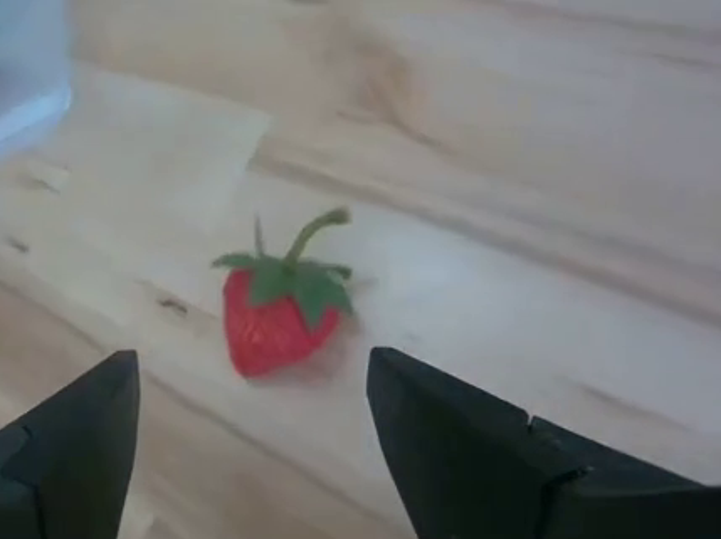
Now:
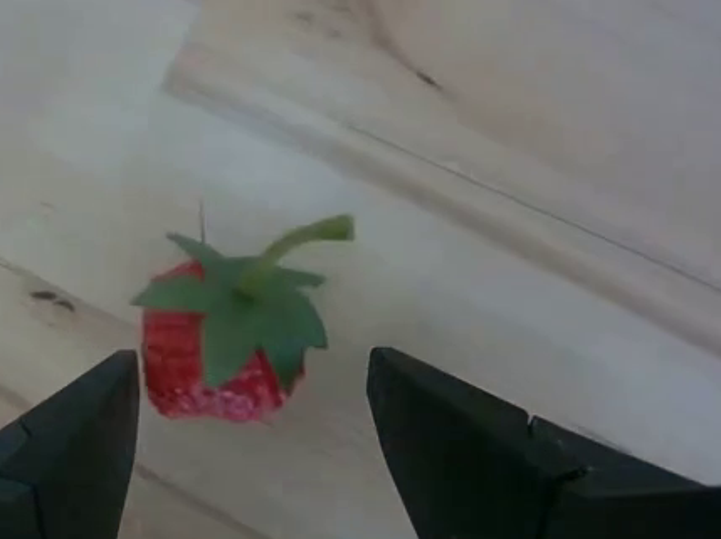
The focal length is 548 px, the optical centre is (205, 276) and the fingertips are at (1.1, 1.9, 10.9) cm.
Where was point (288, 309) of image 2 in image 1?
[318, 279]
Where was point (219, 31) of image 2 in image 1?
[283, 127]
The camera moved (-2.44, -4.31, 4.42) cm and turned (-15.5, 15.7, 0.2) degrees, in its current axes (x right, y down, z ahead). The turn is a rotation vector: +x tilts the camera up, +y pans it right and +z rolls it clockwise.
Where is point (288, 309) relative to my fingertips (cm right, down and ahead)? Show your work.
In image 1: (318, 279)
Lens distortion: small
Corrected for the turn = (318, 279) rotated by (15.5, -15.7, -0.2) degrees = (166, 128)
Disparity in y = 128 - 309 = -181 px
Pixels from centre = 128 - 276 = -148 px
Depth = (focal length * move down - pixels from centre * move ahead) / disparity = (548 * (-4.31) - (-148) * 4.42) / (-181) = (-2361.88 - (-654.16)) / (-181) = -1707.72 / (-181) = 9.4 cm
Right of the camera = (x - centre x) * depth / focal length = (288 - 205) * 9.4 / 548 = 1.4 cm
Down from the camera = (y - centre y) * depth / focal length = (309 - 276) * 9.4 / 548 = 0.6 cm
Offset = (right, down, depth) - fingertips = (1.4, 0.6, 9.4) - (1.1, 1.9, 10.9) = (0.3, -1.3, -1.5) cm
If I closed now, would that point be between the fingertips? maybe
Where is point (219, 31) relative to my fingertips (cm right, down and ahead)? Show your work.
In image 1: (283, 127)
Lens distortion: small
Corrected for the turn = (283, 127) rotated by (15.5, -15.7, -0.2) degrees = (130, -50)
Disparity in x = 130 - 219 = -89 px
Pixels from centre = 130 - 205 = -75 px
Depth = (focal length * move right - pixels from centre * move ahead) / disparity = (548 * (-2.44) - (-75) * 4.42) / (-89) = (-1337.12 - (-331.5)) / (-89) = -1005.62 / (-89) = 11.3 cm
Right of the camera = (x - centre x) * depth / focal length = (219 - 205) * 11.3 / 548 = 0.3 cm
Down from the camera = (y - centre y) * depth / focal length = (31 - 276) * 11.3 / 548 = -5.1 cm
Offset = (right, down, depth) - fingertips = (0.3, -5.1, 11.3) - (1.1, 1.9, 10.9) = (-0.8, -7.0, 0.4) cm
If I closed now, would that point be between the fingertips? no
